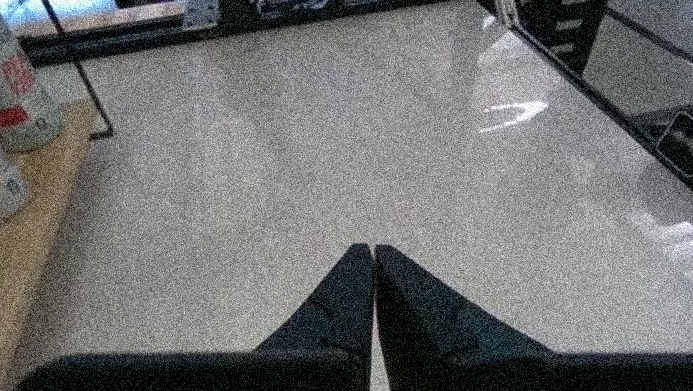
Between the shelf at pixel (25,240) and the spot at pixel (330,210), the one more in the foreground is the shelf at pixel (25,240).
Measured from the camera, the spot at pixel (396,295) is 3.2 inches away.
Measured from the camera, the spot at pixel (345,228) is 15.1 inches away.
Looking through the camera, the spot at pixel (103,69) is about 24.2 inches away.
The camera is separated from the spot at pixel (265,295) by 13.3 inches.
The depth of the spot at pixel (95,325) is 12.7 inches.
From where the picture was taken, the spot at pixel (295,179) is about 17.0 inches away.
